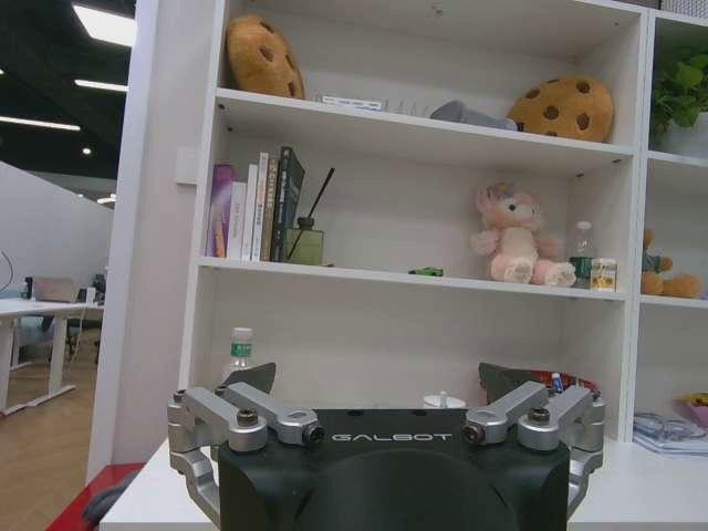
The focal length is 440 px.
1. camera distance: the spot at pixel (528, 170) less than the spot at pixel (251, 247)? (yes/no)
no
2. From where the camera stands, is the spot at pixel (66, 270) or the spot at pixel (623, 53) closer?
Out of the spot at pixel (66, 270) and the spot at pixel (623, 53), closest to the camera is the spot at pixel (623, 53).
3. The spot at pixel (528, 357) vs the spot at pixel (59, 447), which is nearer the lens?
Of the spot at pixel (528, 357) and the spot at pixel (59, 447), nearest the camera position is the spot at pixel (528, 357).
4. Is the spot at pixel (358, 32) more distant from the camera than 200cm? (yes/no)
no
